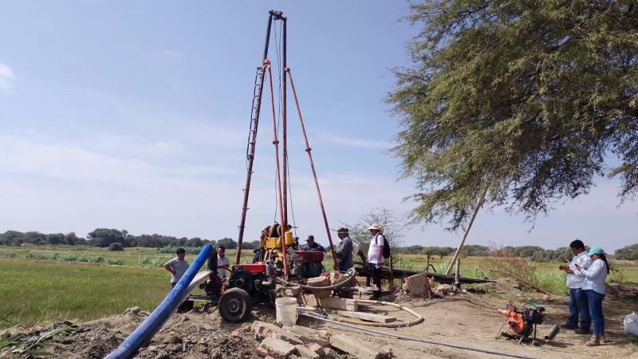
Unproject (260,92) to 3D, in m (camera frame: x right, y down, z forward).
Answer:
(-1.49, -2.21, 12.94)

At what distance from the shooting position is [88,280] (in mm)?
25156

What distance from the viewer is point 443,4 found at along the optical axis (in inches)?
461

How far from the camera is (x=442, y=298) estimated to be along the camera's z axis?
1166cm

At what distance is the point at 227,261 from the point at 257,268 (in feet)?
5.77

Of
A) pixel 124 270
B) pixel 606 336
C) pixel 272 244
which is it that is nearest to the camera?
pixel 606 336

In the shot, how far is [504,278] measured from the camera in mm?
15750

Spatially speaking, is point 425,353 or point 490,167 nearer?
point 425,353

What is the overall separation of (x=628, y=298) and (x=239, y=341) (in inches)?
461

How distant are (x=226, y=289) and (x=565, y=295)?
9.89 m

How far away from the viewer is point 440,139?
12555 millimetres

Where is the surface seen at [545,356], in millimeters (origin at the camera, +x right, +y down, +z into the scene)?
(3342, 2611, 7500)

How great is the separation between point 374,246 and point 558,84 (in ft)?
16.6

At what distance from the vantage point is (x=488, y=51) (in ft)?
34.2

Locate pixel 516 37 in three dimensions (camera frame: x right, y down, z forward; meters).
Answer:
(3.96, -2.84, 10.18)

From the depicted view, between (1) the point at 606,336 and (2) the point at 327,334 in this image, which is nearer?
(2) the point at 327,334

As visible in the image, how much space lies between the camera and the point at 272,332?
708 cm

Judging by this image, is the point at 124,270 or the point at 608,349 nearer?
the point at 608,349

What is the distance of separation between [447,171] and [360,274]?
3.87 m

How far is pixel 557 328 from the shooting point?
8.46 m

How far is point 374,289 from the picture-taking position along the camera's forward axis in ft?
36.3

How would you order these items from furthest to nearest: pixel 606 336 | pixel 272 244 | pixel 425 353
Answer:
pixel 272 244, pixel 606 336, pixel 425 353

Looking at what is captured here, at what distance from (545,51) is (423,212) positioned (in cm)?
447
